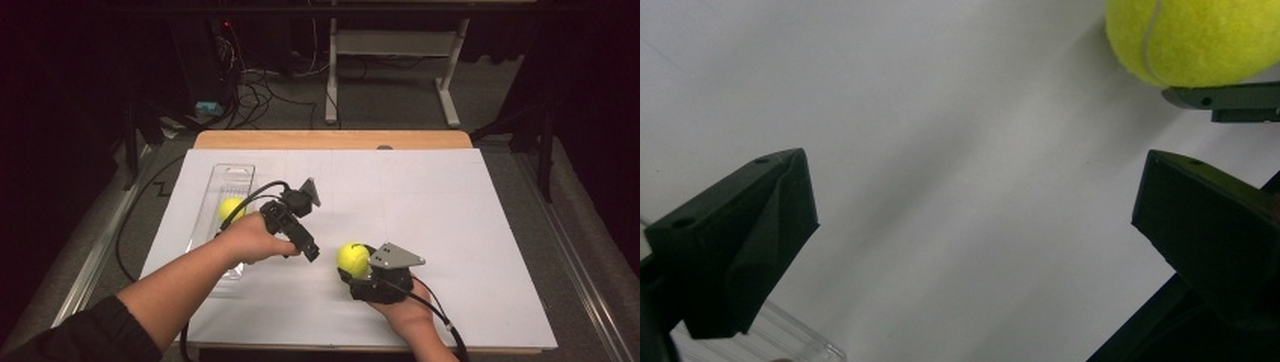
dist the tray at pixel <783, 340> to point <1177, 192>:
20 centimetres
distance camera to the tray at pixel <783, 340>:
18 centimetres
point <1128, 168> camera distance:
19 centimetres
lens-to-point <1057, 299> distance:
20 centimetres
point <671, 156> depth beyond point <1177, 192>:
7 centimetres
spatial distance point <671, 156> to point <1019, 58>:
17 centimetres
